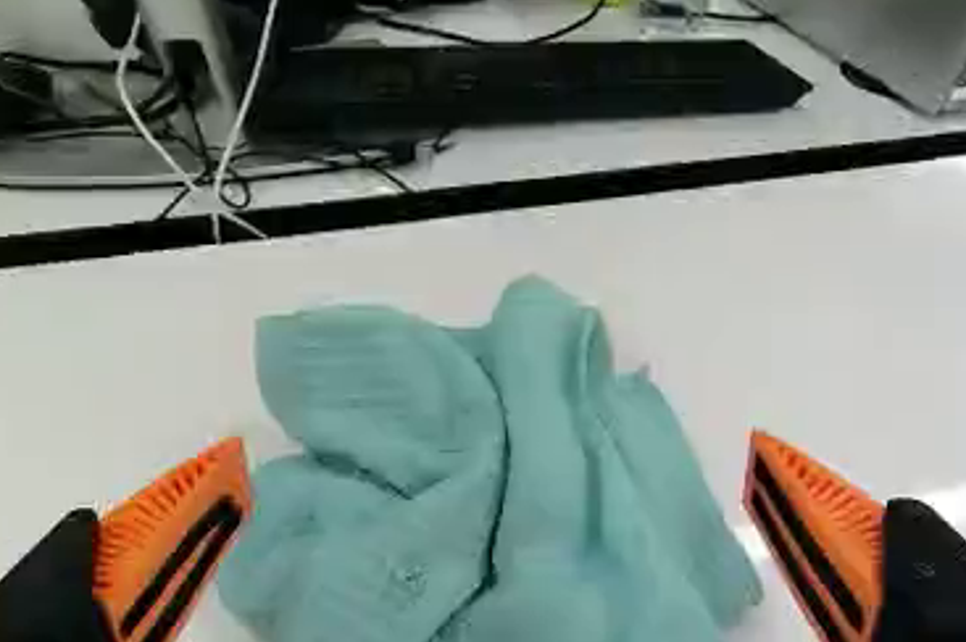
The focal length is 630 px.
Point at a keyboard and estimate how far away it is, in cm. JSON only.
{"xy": [346, 93], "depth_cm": 46.4}
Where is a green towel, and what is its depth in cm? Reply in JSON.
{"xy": [498, 564], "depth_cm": 22.9}
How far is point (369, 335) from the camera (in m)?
0.275
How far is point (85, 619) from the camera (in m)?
0.112
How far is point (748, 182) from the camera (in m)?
0.475
